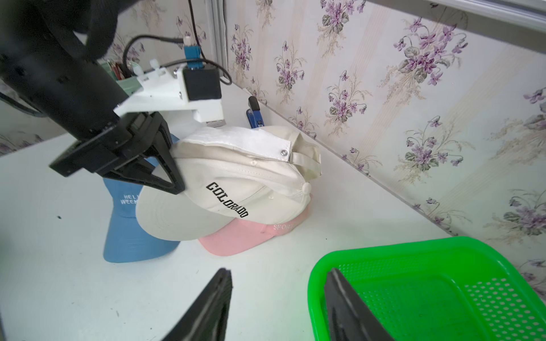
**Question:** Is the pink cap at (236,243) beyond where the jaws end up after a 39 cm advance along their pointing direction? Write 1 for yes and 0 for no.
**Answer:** 0

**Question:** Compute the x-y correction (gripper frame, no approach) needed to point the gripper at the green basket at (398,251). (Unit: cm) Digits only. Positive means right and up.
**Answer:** [+21.0, -17.5]

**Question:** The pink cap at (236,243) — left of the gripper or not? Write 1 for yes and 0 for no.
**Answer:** 1

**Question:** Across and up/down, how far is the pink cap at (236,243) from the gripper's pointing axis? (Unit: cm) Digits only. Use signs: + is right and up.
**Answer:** [-7.9, -20.8]

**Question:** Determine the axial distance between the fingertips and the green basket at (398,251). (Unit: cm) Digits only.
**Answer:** 17.4

